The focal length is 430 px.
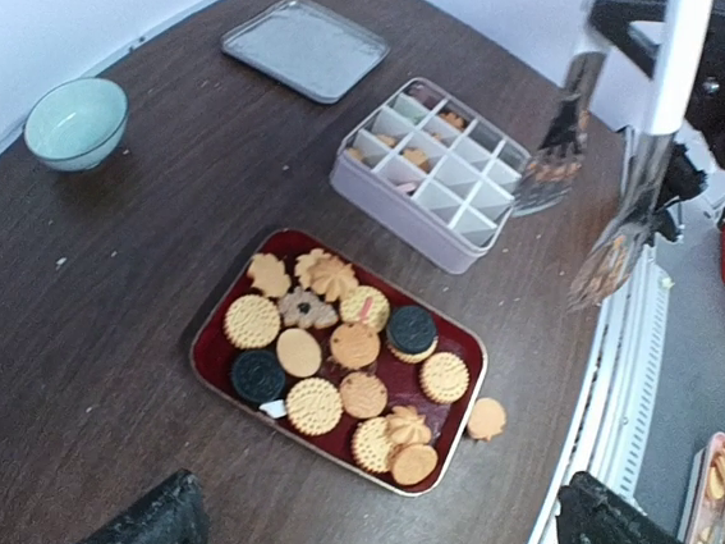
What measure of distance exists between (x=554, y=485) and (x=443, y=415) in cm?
14.9

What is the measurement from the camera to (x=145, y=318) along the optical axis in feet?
1.122

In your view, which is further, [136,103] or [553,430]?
[136,103]

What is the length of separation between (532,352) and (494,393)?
0.224ft

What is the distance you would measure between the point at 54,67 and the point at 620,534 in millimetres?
608

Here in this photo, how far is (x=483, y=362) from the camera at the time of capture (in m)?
0.393

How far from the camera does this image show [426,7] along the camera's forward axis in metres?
0.649

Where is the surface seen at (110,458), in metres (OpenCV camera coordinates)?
(-0.207, 0.150, 0.288)

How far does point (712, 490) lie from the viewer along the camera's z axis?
0.374 m

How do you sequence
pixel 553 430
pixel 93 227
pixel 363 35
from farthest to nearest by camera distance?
pixel 363 35 → pixel 553 430 → pixel 93 227

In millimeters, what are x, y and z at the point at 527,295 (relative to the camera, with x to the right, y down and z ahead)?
(183, 25, 454)

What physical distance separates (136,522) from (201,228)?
35.2 centimetres

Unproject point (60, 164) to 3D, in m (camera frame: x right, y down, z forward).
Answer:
(-0.293, -0.105, 0.340)

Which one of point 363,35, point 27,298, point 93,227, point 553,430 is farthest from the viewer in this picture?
point 363,35

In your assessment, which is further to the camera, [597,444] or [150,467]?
[597,444]

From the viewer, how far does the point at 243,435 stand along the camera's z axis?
0.326m

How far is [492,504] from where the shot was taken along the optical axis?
350 millimetres

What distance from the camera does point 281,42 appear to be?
513 millimetres

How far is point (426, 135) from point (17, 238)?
437 mm

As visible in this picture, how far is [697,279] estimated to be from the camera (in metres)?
0.561

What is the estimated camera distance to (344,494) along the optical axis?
32.6 cm

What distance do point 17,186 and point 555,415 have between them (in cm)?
62.0
